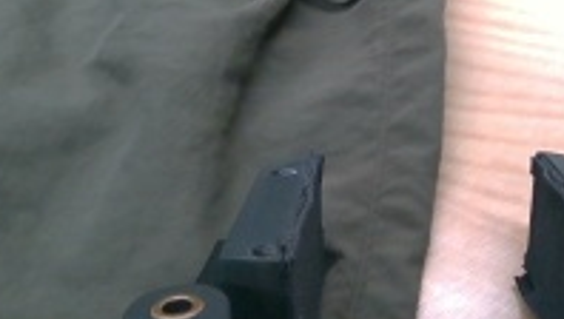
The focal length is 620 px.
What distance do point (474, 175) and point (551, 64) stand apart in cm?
3.5

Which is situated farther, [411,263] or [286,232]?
[411,263]

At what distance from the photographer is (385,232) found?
4.06 inches

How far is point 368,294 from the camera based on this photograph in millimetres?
98

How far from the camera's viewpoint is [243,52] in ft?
0.453

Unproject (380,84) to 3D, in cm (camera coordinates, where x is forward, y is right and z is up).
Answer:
(12.3, 2.0, 1.5)

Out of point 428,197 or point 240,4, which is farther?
point 240,4

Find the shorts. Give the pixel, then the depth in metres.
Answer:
(61, 41), 0.155 metres

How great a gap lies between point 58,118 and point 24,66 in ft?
0.067

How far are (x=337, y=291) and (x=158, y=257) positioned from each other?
3.4 cm

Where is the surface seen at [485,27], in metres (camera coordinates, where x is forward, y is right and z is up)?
(0.141, 0.048, 0.031)

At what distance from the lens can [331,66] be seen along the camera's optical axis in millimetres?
132

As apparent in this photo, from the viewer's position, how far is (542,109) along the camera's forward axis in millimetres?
129

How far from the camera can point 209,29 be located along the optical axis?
0.142m

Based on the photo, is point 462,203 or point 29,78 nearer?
point 462,203

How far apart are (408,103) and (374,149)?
0.012m

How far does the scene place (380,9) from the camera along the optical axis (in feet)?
0.448

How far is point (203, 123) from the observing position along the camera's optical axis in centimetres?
12.9
